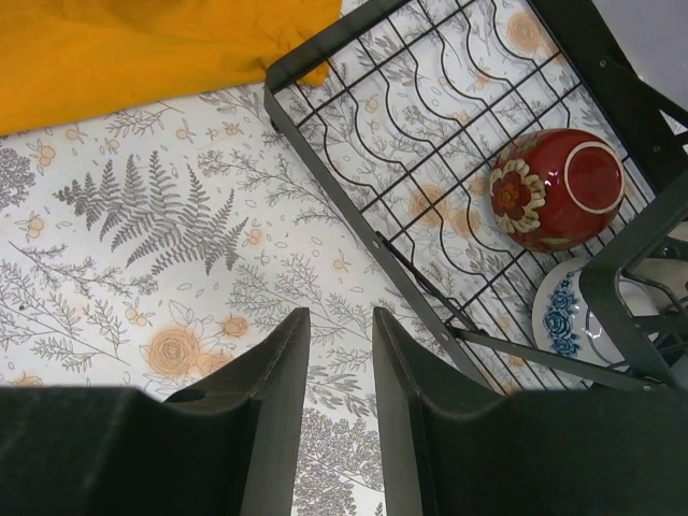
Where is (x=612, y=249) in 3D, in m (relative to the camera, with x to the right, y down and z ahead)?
(0.105, -0.005, 0.164)

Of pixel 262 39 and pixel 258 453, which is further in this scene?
pixel 262 39

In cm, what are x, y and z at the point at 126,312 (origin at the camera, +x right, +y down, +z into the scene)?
(-18.6, 4.2, 35.7)

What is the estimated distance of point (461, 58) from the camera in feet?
1.318

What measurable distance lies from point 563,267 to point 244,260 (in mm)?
293

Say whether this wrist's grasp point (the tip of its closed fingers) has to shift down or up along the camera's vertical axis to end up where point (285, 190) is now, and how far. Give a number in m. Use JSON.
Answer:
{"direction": "up", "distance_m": 0.083}

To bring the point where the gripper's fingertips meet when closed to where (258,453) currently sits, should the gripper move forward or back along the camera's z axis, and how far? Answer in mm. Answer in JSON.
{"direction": "back", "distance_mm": 86}

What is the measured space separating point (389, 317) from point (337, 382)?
0.898 feet

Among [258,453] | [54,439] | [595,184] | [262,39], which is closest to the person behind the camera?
[54,439]

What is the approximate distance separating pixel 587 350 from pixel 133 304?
15.36 inches

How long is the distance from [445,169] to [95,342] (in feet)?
1.139

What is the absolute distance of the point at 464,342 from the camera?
1.262 feet

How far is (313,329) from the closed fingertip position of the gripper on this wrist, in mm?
239

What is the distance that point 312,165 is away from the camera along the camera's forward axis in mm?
340

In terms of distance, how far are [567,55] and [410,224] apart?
238 millimetres

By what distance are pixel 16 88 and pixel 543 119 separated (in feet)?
1.531

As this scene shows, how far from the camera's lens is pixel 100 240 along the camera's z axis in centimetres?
35.3

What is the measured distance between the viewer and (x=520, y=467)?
33 millimetres

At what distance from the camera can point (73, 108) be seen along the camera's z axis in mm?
342

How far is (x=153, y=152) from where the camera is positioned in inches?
14.16

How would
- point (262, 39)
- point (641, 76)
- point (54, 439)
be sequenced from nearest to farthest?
1. point (54, 439)
2. point (262, 39)
3. point (641, 76)

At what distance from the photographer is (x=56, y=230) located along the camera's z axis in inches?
13.69

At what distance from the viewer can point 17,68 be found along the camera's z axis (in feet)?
1.100

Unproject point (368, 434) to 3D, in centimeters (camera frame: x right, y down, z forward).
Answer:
(2.2, 16.0, 39.2)

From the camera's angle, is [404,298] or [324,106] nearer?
[324,106]

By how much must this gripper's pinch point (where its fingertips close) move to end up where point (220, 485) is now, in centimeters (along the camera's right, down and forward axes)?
(-1.5, 1.1, -9.3)
